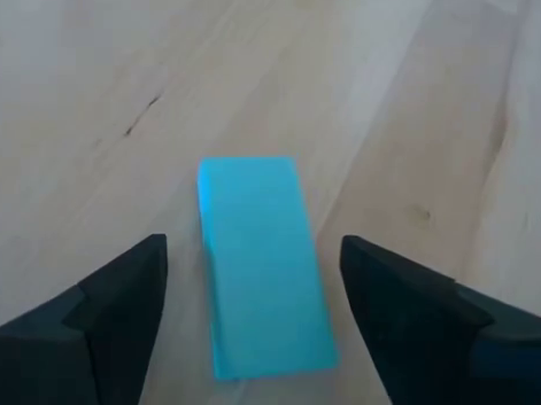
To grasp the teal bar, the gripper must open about 1.2 in.
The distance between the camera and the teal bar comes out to 4.1 in.
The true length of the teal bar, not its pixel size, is 2.4 in.
